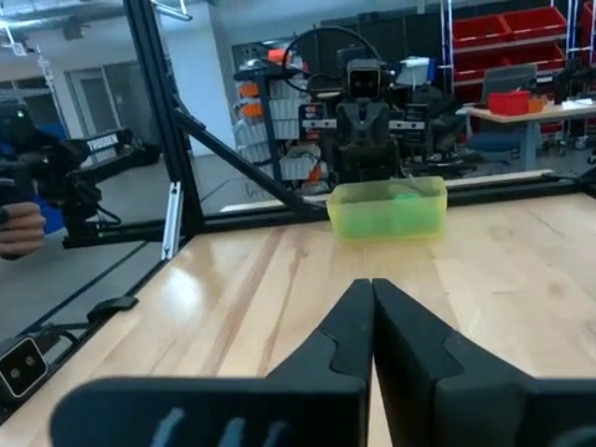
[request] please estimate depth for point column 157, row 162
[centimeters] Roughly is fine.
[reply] 93 centimeters
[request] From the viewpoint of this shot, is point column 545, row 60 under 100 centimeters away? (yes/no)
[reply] No
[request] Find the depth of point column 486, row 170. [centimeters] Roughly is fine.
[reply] 324 centimeters
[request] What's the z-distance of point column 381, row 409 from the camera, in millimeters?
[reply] 303 millimeters
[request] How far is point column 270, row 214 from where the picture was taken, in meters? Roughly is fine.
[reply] 0.79 meters
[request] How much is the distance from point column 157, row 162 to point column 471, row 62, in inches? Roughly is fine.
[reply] 141 inches
